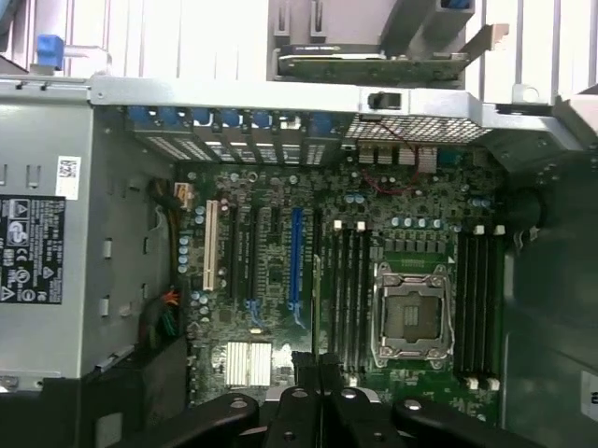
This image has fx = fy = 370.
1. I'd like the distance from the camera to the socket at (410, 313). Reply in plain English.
The camera sees the socket at (410, 313) at a depth of 36.0 cm.
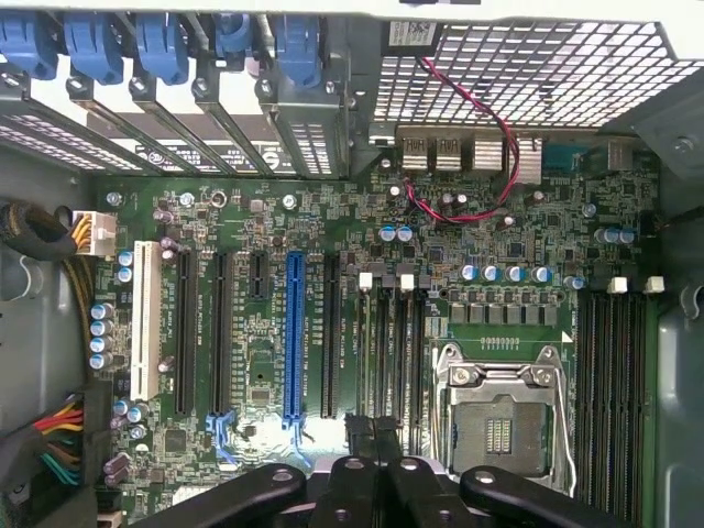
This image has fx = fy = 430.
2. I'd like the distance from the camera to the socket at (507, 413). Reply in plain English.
The camera sees the socket at (507, 413) at a depth of 24.2 cm.
